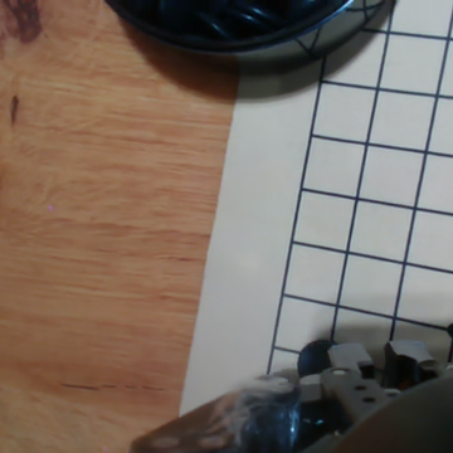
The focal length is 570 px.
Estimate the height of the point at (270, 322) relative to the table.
0 centimetres
